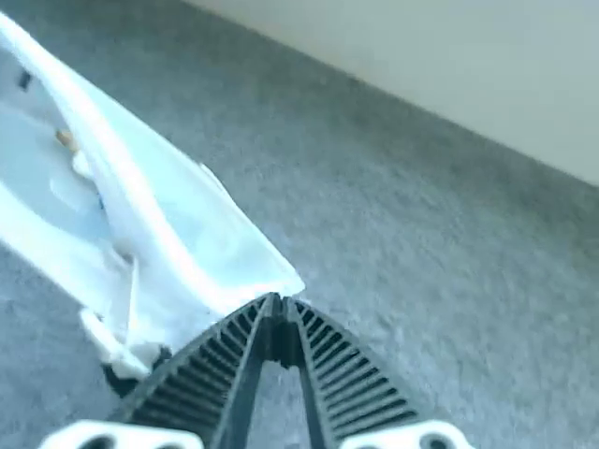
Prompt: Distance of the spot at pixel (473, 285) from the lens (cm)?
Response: 32.9 cm, roughly.

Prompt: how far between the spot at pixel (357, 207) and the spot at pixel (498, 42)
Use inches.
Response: approx 8.1 in

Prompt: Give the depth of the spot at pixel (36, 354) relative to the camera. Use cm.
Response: Around 26.7 cm.

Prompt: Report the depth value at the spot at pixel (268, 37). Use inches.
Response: Roughly 20.8 in.

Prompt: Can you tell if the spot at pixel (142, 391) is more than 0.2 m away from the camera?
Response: No.

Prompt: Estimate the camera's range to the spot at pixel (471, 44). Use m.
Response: The spot at pixel (471, 44) sits about 0.406 m away.

